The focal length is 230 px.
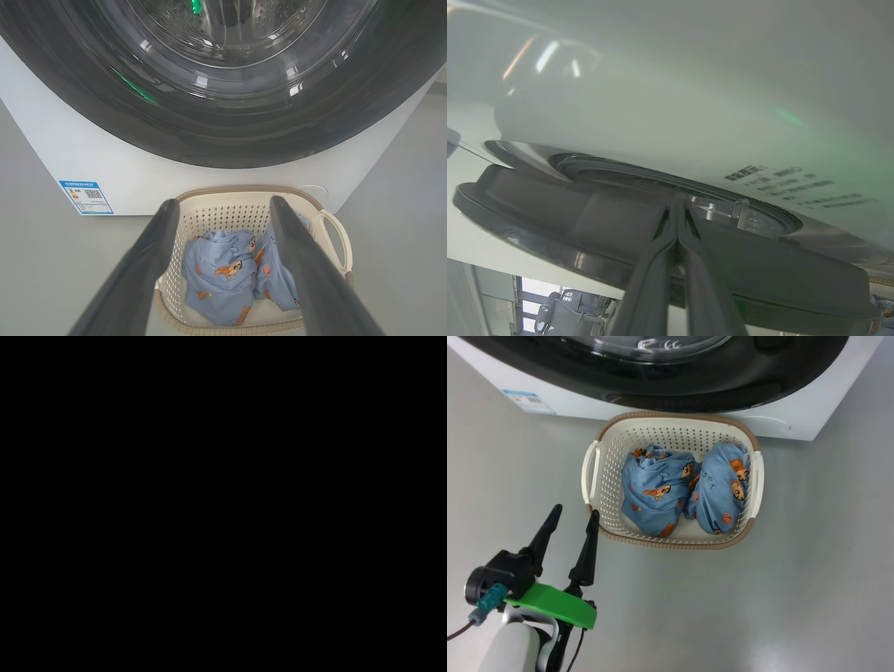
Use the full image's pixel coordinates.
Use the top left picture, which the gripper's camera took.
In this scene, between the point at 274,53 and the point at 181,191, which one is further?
the point at 181,191

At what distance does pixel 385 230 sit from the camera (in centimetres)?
52.2

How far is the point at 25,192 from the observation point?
52.7cm

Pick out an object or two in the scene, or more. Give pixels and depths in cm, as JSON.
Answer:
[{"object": "door", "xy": [236, 130], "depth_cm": 29.3}, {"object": "clothes", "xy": [218, 271], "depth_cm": 36.3}]

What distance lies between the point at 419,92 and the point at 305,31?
0.185 meters

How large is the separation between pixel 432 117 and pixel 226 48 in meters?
1.086

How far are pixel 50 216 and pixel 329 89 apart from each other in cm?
58.1

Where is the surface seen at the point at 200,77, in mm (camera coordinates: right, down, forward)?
(-31, -117, 297)

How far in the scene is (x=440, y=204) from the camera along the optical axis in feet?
1.931

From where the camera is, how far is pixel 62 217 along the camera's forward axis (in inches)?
19.44

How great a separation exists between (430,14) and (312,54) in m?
0.116

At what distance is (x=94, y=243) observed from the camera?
46.0cm

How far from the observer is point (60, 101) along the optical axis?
0.288 m

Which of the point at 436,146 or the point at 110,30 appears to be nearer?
the point at 110,30

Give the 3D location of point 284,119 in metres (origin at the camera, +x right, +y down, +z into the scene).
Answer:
(0.077, -0.060, 0.284)

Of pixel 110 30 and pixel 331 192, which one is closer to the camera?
pixel 110 30

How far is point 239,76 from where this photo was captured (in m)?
0.303

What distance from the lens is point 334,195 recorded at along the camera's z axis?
46.6 centimetres
